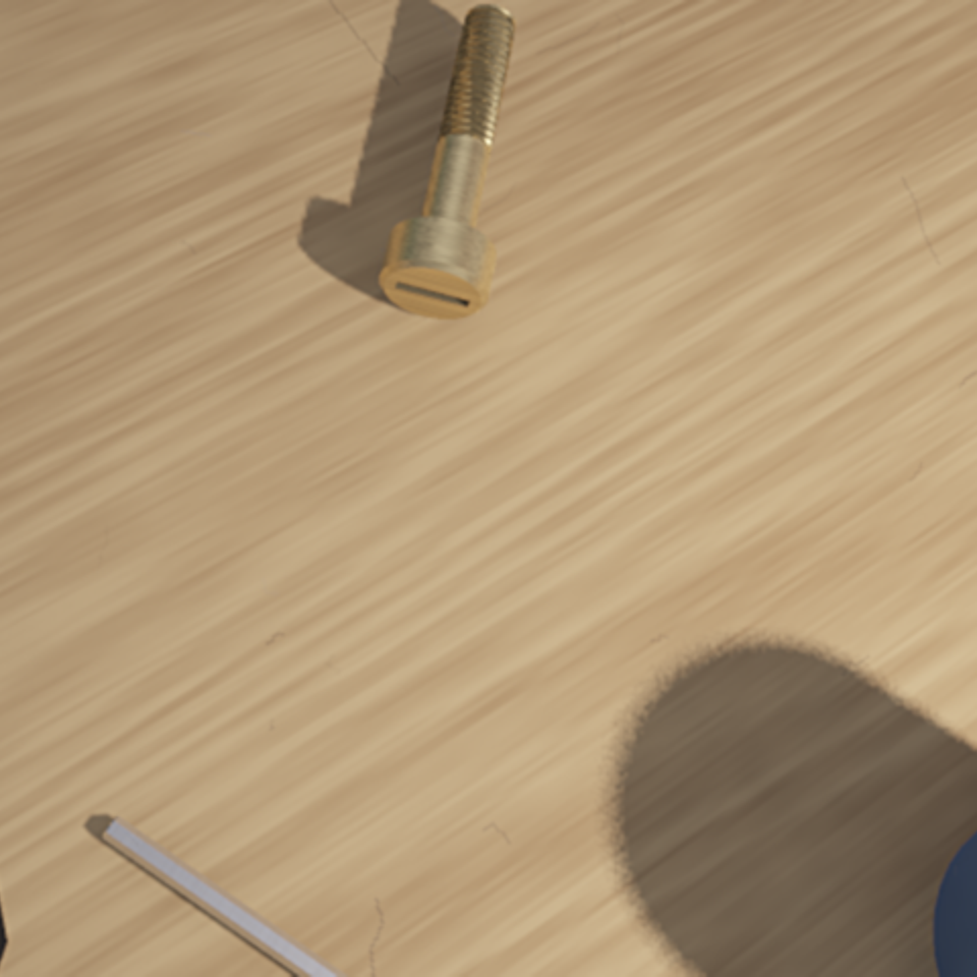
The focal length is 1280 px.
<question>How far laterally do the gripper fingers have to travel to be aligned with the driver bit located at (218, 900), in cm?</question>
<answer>5.3 centimeters to the left.</answer>
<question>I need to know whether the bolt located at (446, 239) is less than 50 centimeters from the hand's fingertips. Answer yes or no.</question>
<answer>Yes.</answer>
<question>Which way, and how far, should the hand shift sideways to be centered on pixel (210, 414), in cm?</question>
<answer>6.3 centimeters to the left.</answer>
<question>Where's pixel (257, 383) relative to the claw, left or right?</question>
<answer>Left.</answer>
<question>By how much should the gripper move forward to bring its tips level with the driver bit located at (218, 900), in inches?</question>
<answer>5.6 inches.</answer>
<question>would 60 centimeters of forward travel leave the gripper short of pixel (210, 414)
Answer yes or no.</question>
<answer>No.</answer>
